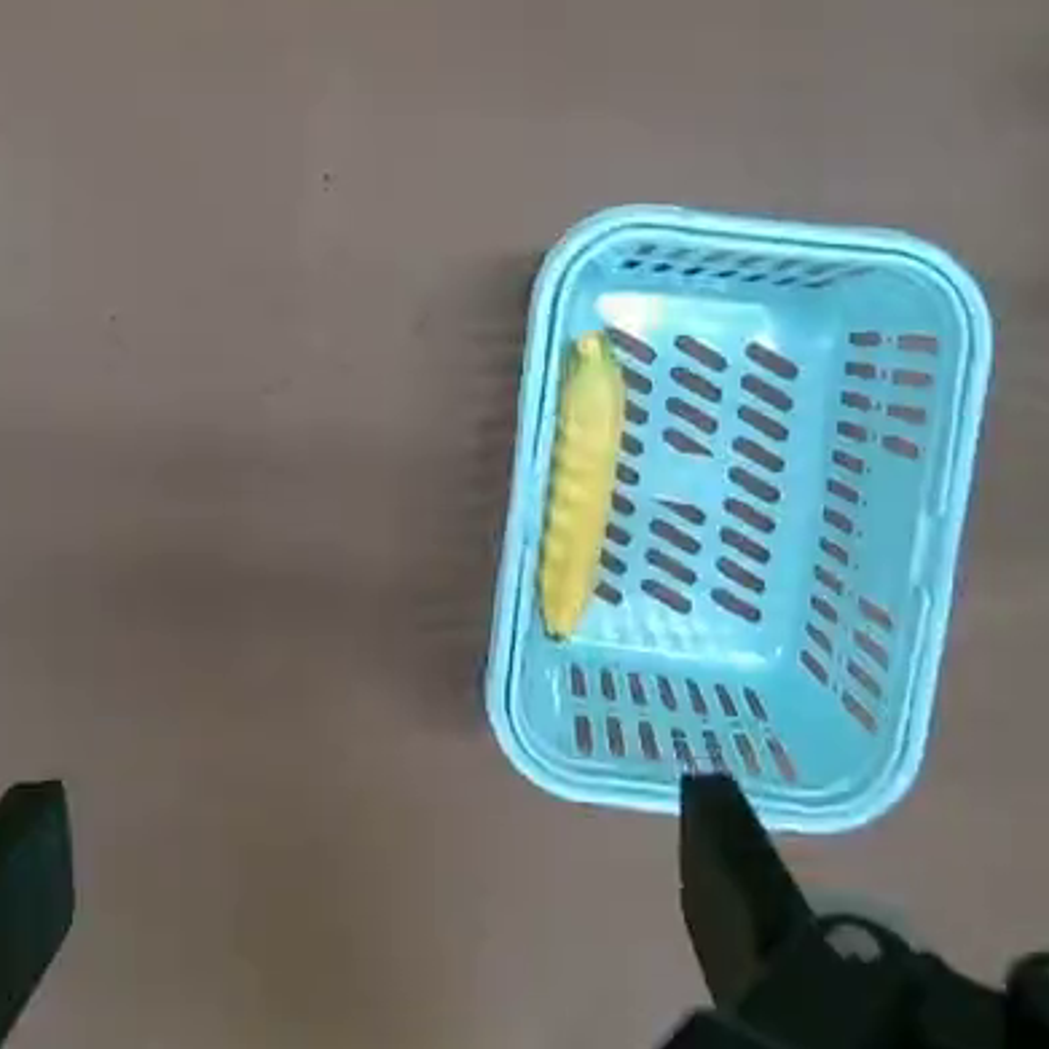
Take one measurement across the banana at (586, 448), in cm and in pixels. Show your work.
Actual size ≈ 18.0 cm
Edge pixels: (561, 639), (602, 331)
Apparent size = √((602 - 561)² + (639 - 331)²) = 311 px
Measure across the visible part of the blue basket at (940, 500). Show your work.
Actual size ≈ 20.2 cm
Edge pixels: (507, 485), (959, 548)
Apparent size = √((959 - 507)² + (548 - 485)²) = 456 px
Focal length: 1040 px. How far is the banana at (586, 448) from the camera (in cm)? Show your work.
Distance = focal length × actual size / apparent size = 1040 × 18.0 / 311 = 60.2 cm
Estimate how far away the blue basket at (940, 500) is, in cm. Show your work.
Distance = focal length × actual size / apparent size = 1040 × 20.2 / 456 = 46.1 cm
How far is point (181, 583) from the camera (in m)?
0.646
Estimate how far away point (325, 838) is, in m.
0.657
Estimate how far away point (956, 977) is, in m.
0.100
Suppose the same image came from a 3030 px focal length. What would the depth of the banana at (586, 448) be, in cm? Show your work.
Distance = focal length × actual size / apparent size = 3030 × 18.0 / 311 = 175.4 cm
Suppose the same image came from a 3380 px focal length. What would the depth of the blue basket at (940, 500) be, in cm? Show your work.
Distance = focal length × actual size / apparent size = 3380 × 20.2 / 456 = 149.7 cm
